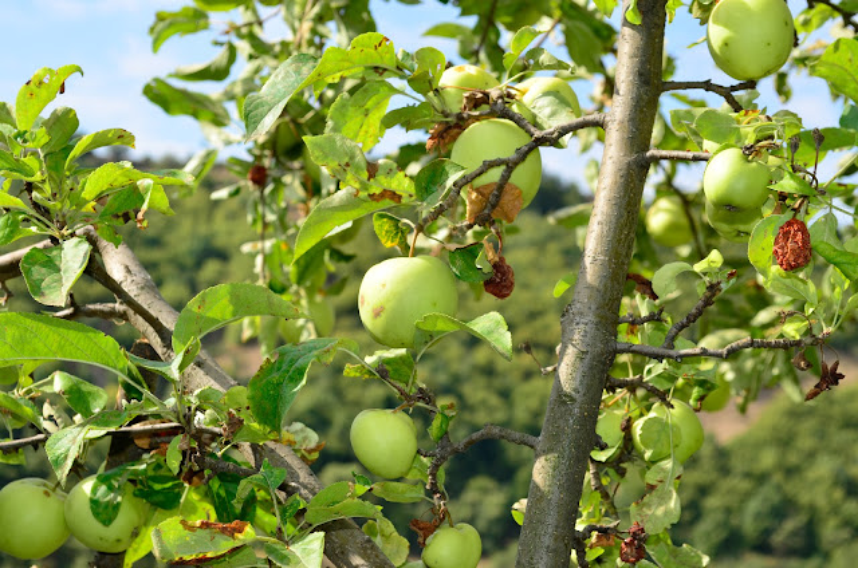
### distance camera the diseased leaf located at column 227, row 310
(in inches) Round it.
32 inches

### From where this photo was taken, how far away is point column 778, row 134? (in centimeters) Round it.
81 centimeters

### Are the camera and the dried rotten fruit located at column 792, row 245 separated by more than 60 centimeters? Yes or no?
yes

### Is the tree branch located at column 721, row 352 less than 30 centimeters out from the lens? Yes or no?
no

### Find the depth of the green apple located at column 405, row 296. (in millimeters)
819 millimeters

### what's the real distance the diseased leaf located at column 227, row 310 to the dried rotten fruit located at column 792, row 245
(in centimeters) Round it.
36 centimeters

